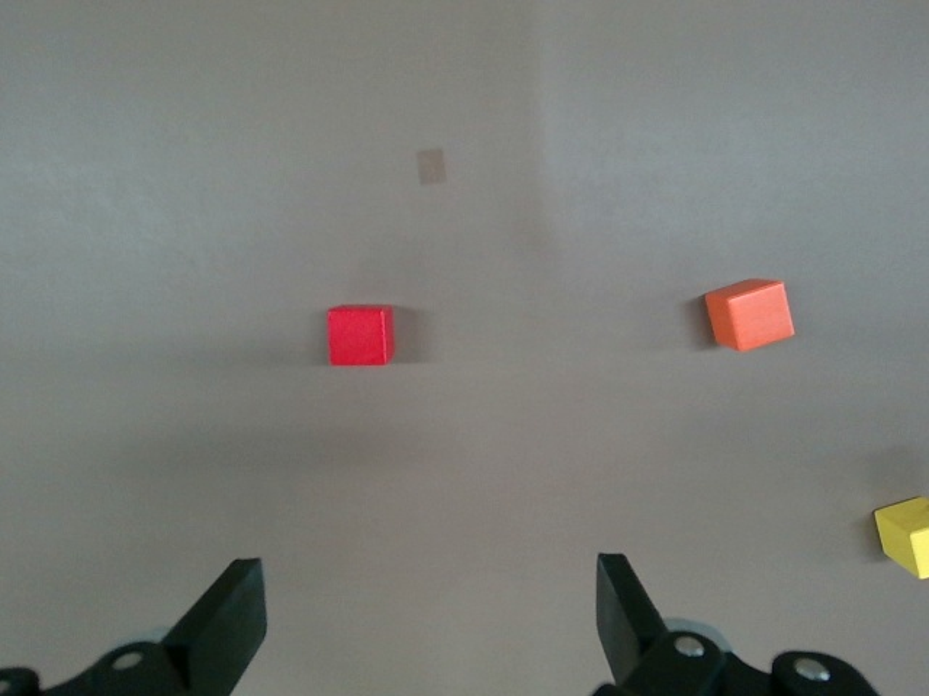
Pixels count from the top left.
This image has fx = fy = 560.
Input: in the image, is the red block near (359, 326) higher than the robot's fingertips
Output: Yes.
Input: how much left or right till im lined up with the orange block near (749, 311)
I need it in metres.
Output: Right by 0.246 m.
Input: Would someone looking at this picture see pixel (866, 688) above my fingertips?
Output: No.
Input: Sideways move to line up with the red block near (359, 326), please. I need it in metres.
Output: Left by 0.082 m.
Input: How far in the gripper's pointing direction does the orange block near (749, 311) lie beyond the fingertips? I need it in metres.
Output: Around 0.315 m.
